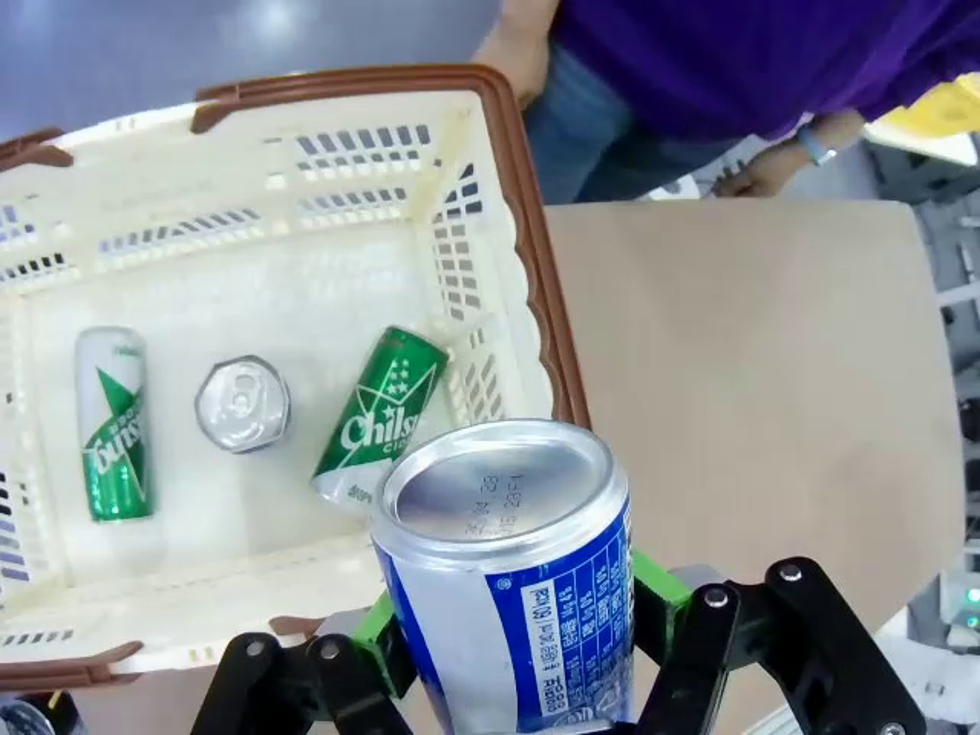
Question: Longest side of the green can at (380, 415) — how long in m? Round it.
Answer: 0.13

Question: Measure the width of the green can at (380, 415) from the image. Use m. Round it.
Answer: 0.05

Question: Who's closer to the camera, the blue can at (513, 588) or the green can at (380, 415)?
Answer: blue can

